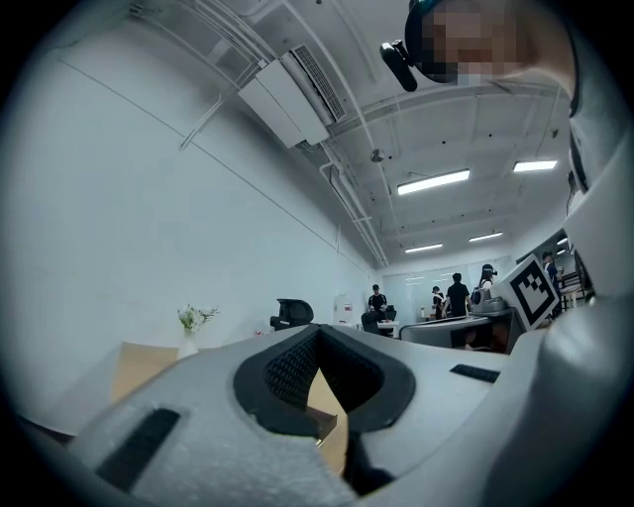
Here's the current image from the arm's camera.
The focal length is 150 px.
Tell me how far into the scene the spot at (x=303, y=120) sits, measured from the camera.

124.2 cm

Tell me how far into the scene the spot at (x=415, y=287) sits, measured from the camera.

451.4 cm

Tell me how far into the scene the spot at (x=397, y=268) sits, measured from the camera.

501.8 cm

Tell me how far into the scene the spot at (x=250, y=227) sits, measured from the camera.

121.1 cm

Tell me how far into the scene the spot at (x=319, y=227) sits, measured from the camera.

228.3 cm

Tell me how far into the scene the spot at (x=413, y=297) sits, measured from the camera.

445.1 cm

